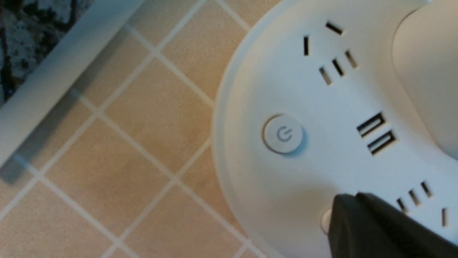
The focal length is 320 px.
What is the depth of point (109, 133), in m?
0.153
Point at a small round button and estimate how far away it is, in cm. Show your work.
Pixel: (282, 133)
Edge pixels: (263, 127), (302, 140)
Span in pixels = √((302 − 263)² + (140 − 127)²) = 41 px
True span ≈ 1.6 cm
Depth = focal length × true span / span in pixels = 320 × 1.6 / 41 = 12.5 cm
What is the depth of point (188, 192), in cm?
15.7
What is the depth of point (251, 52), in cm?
13.2
